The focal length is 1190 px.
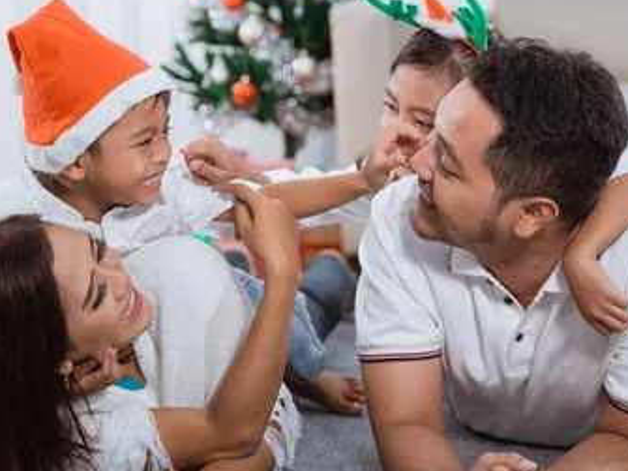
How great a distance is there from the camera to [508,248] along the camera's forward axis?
153cm

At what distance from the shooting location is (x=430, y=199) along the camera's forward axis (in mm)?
1497

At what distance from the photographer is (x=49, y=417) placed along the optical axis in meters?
1.50

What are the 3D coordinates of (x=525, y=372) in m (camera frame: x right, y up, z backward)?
(0.29, -0.18, -1.60)

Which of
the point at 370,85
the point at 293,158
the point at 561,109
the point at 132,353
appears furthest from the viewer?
the point at 293,158

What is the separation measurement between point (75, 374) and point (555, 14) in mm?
2288

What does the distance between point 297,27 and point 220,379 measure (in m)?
2.05

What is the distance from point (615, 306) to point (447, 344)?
277mm

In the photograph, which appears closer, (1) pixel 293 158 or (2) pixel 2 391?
(2) pixel 2 391

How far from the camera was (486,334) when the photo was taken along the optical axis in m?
1.58

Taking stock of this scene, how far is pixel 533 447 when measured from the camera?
5.91 feet

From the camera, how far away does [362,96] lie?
300cm

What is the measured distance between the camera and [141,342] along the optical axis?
5.44 feet

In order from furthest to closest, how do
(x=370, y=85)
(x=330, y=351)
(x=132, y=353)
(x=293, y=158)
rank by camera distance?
(x=293, y=158)
(x=370, y=85)
(x=330, y=351)
(x=132, y=353)

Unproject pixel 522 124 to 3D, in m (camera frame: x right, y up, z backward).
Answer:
(0.25, 0.13, -1.41)

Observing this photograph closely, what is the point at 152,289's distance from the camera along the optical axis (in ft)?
5.47

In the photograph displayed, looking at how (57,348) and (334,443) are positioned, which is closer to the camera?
(57,348)

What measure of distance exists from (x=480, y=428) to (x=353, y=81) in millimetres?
1391

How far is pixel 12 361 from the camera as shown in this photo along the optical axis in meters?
1.48

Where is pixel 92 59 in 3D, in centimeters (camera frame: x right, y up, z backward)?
(-32, 26, -175)

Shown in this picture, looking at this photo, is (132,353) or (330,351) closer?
(132,353)

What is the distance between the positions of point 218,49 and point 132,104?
228 centimetres

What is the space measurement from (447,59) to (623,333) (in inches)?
23.3
